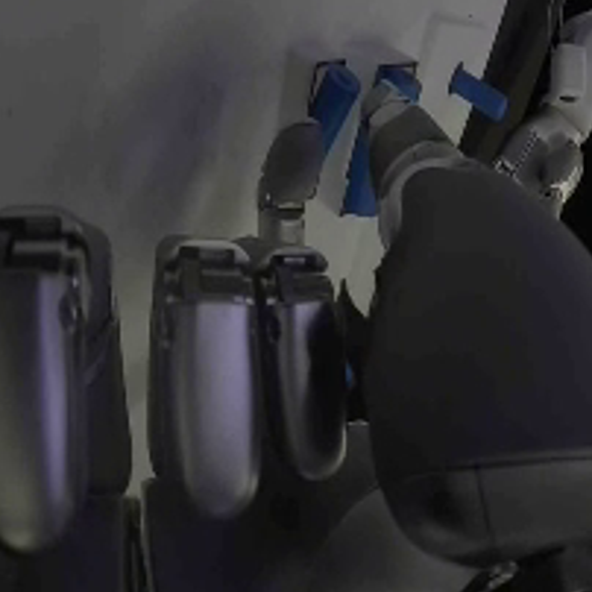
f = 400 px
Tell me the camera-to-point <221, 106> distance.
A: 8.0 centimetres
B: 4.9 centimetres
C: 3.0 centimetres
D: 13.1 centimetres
D
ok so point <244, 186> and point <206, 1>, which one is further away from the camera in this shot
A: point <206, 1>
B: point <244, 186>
B
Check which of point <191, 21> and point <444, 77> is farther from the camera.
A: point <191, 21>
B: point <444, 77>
B
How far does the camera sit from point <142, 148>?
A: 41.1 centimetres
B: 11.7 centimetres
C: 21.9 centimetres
B
